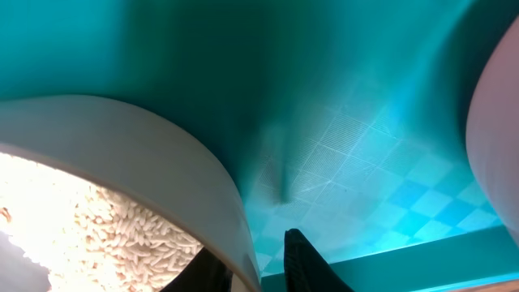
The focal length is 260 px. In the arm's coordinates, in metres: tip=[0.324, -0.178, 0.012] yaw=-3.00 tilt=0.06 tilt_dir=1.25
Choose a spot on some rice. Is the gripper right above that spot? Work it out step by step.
Rice: pixel (109, 247)
Going straight down, the gripper lands at: (258, 210)
Gap right in the picture ≈ -0.058 m
Gap up in the picture ≈ -0.008 m
Picture right, in the arm's axes = (cos(yaw), sin(yaw)) = (cos(-3.00), sin(-3.00)) = (-0.990, -0.141)
Picture up, in the arm's axes = (-sin(yaw), cos(yaw)) = (0.141, -0.990)
Move = gap right · picture right + gap up · picture up = -0.058 · (-0.990, -0.141) + (-0.008) · (0.141, -0.990) = (0.056, 0.016) m
Goal = tip + move = (0.324, -0.178) + (0.056, 0.016) = (0.380, -0.162) m
Distance to move = √(0.056² + 0.016²) = 0.058 m
Lined up (within 0.02 m)? 0.058 ≥ 0.02, so no
